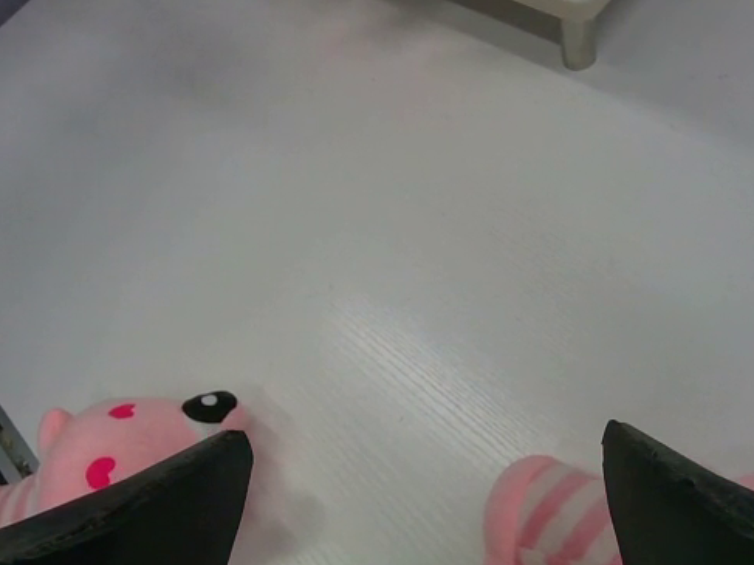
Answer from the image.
Operator: does the gripper's pointing line pass within 4 centimeters of the metal leg
Write 1 for yes and 0 for no.
Robot: 0
Operator: What's the horizontal offset of the pink plush toy near (96, 448) from the tool tip in this view?
Robot: 17.3 centimeters to the left.
